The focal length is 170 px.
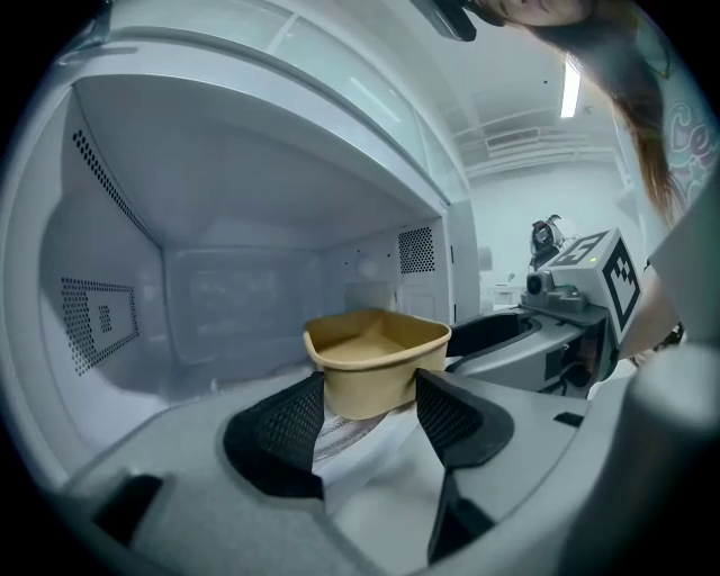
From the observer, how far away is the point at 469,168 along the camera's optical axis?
91.30 inches

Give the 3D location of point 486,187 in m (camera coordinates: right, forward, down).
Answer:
(2.219, 2.484, -1.877)

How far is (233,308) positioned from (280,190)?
0.224 m

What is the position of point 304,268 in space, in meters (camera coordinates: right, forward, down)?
(-0.127, 0.338, -0.042)

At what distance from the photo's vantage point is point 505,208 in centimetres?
232.4

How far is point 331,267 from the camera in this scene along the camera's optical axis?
13.00 inches

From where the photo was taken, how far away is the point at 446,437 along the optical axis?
57 millimetres

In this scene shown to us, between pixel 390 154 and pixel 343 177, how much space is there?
0.038 meters

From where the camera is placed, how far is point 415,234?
209 mm

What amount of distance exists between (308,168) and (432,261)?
16.5 centimetres

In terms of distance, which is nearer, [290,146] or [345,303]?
[290,146]

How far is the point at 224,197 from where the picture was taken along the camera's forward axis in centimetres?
10.1

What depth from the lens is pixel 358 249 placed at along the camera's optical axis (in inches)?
10.94

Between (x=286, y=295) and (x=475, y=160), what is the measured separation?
3.626 m

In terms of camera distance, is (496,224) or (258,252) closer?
(258,252)

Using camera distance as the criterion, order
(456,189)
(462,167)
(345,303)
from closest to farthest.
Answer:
(345,303), (456,189), (462,167)

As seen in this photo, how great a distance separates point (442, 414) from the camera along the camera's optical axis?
0.063m
